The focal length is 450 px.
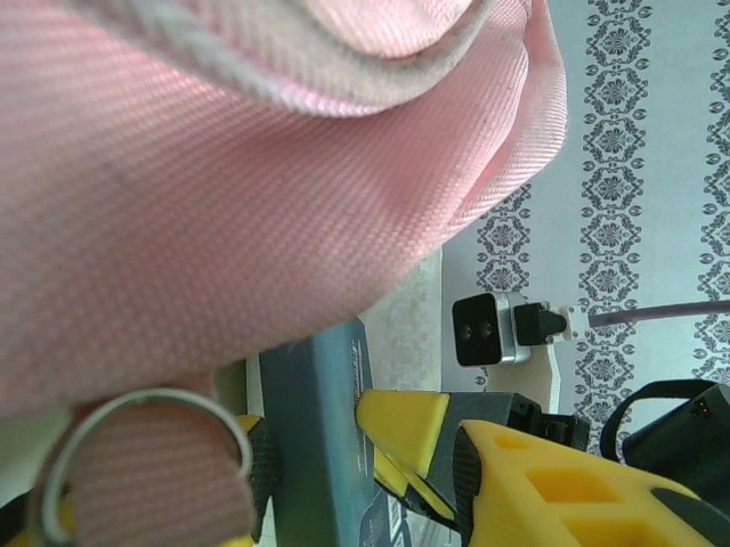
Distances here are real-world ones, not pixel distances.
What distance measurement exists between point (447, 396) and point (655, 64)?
1.895 feet

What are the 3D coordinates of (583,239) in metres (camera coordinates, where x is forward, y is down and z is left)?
(0.595, -0.045, -0.298)

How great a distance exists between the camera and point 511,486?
6.5 cm

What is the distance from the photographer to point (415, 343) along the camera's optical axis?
443mm

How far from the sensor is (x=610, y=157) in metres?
0.58

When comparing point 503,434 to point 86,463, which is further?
point 503,434

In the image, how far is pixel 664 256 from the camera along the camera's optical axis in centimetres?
56.6

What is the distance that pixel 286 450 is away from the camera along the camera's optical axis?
0.432 feet

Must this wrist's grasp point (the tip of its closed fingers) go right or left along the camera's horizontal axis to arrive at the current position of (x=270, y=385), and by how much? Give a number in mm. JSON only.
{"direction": "left", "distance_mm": 28}

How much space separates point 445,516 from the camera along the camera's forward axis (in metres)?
0.19

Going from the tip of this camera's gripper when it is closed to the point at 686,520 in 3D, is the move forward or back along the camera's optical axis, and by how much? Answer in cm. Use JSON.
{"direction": "back", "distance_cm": 3.6}

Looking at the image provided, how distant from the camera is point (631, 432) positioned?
59.7cm

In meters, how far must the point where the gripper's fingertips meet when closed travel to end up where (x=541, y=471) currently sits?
0.04

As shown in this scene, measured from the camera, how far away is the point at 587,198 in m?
0.59

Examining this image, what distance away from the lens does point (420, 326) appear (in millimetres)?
461

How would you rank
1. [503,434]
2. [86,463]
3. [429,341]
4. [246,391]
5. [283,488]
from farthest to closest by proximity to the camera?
1. [429,341]
2. [246,391]
3. [283,488]
4. [503,434]
5. [86,463]

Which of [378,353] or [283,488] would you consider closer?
[283,488]

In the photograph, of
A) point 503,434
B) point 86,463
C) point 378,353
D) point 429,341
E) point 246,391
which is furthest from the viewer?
point 429,341

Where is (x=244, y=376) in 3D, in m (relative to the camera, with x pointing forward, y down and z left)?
(0.164, 0.038, 0.043)

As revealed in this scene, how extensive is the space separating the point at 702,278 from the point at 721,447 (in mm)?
432

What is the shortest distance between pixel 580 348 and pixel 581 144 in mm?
274

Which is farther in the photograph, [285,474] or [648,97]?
[648,97]

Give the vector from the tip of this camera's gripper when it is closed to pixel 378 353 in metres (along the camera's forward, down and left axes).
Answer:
(0.227, 0.023, -0.010)

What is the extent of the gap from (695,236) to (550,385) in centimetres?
44.6

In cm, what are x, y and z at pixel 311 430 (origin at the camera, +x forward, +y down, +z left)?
(13.2, 4.6, 1.4)

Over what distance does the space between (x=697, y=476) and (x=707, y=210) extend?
1.505ft

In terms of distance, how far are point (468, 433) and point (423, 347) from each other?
404 mm
